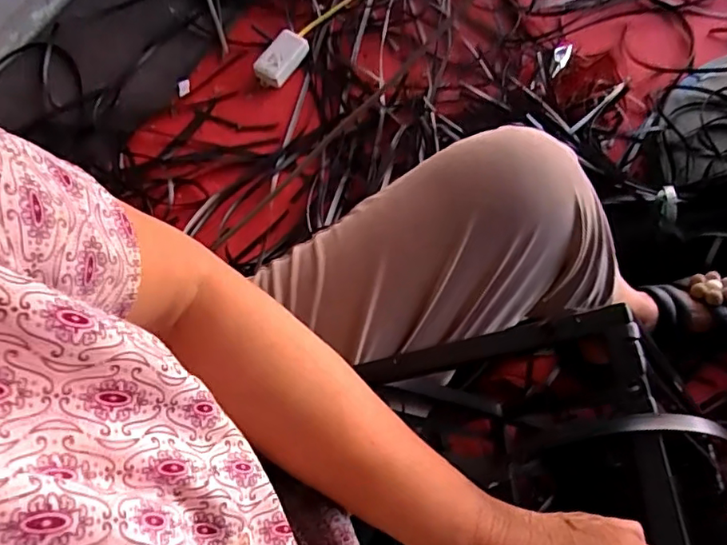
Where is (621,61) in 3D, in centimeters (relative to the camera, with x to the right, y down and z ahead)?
(47.9, -39.1, 104.8)

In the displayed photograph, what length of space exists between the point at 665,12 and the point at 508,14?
0.297 meters

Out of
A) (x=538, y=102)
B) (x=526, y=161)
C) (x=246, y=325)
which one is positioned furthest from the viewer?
(x=538, y=102)

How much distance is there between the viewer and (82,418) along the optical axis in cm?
19.5

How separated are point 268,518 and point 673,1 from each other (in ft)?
4.032

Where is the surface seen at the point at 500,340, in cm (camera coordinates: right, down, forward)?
(8.6, 4.3, 35.2)

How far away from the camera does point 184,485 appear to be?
218 mm

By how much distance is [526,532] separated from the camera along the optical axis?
11.96 inches

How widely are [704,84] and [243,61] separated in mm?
807

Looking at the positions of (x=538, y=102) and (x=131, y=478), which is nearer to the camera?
(x=131, y=478)

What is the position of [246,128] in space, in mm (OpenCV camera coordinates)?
(-206, -254, 993)

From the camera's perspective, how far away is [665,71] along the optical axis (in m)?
1.030

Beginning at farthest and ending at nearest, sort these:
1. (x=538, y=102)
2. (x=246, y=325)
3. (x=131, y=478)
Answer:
1. (x=538, y=102)
2. (x=246, y=325)
3. (x=131, y=478)

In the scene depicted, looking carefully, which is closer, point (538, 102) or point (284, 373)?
point (284, 373)

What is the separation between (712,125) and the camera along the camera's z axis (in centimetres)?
90.6

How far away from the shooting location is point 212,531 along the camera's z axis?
231mm

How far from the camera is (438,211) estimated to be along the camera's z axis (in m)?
0.427

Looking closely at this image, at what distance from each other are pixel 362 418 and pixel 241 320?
0.086 metres

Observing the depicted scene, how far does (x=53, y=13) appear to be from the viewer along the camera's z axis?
3.350ft

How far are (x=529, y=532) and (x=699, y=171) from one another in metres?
0.789

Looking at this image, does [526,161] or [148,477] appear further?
[526,161]

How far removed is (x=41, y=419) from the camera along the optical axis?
183 mm

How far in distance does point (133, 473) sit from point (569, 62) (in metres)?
1.033
